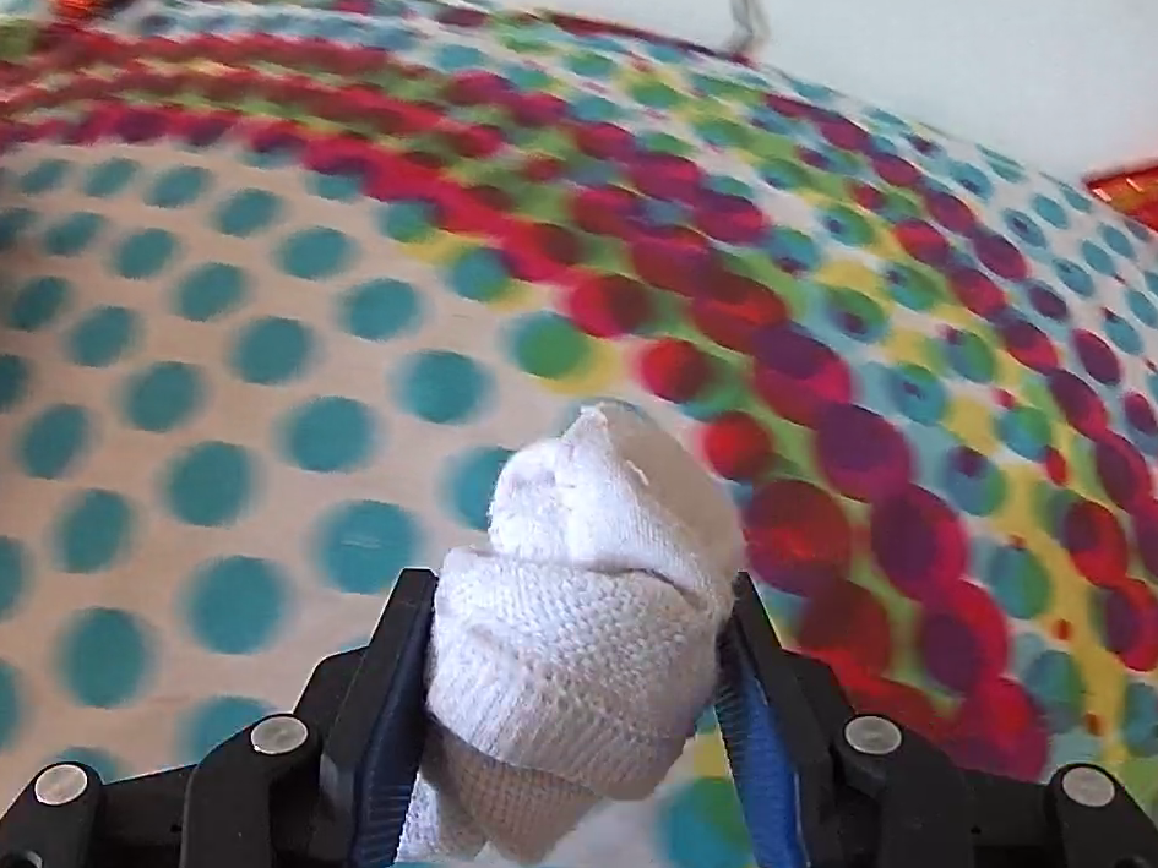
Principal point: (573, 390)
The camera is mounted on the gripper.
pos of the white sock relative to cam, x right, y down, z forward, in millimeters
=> (0, 29, 79)
